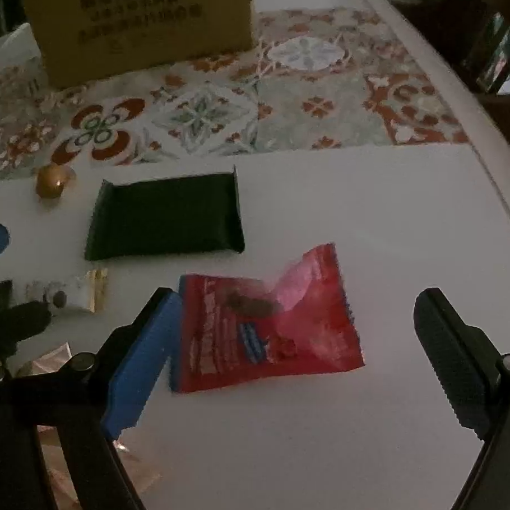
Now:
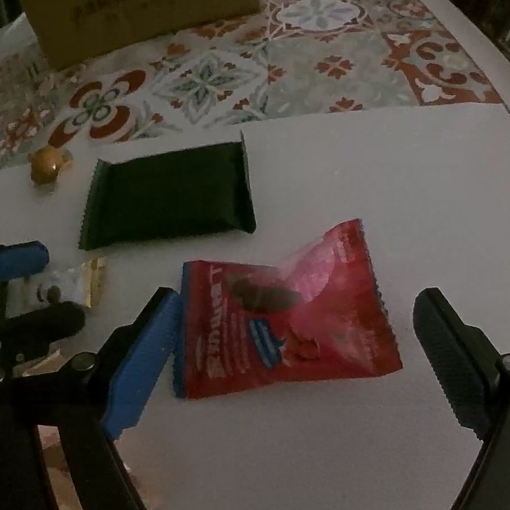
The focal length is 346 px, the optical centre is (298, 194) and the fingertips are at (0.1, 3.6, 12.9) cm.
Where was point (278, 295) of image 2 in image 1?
[263, 305]
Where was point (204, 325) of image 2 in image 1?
[199, 329]
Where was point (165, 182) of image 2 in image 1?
[165, 205]
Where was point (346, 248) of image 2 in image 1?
[321, 267]
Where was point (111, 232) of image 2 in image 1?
[114, 246]
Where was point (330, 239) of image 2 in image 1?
[308, 259]
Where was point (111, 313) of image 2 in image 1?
[112, 316]
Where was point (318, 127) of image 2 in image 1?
[301, 162]
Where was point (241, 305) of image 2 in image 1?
[231, 312]
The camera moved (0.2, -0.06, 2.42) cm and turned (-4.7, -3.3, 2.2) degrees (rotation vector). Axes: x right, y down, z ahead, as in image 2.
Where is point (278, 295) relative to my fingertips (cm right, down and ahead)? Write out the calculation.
Same point in image 1: (263, 305)
Lens distortion: small
Corrected for the turn = (263, 305) rotated by (4.7, 3.3, -2.2) degrees = (287, 275)
Shift in y = 275 - 295 = -20 px
Pixels from centre = 275 - 194 = 81 px
Depth = (focal length * move down - pixels from centre * move ahead) / shift = (346 * (-0.06) - 81 * 2.42) / (-20) = (-20.76 - 196.02) / (-20) = -216.78 / (-20) = 10.8 cm
Right of the camera ≈ -0.7 cm
Down from the camera ≈ 3.3 cm
Offset = (right, down, depth) - fingertips = (-0.7, 3.3, 10.8) - (0.1, 3.6, 12.9) = (-0.8, -0.3, -2.1) cm
Would the fingertips close on that exact spot? yes
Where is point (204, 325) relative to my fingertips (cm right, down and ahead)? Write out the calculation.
Same point in image 1: (199, 329)
Lens distortion: too large to triangulate
Depth by eye ≈ 11.6 cm
Right of the camera ≈ -3.4 cm
Down from the camera ≈ 4.8 cm
Offset = (right, down, depth) - fingertips = (-3.4, 4.8, 11.6) - (0.1, 3.6, 12.9) = (-3.5, 1.2, -1.3) cm
Would the fingertips close on that exact spot? maybe
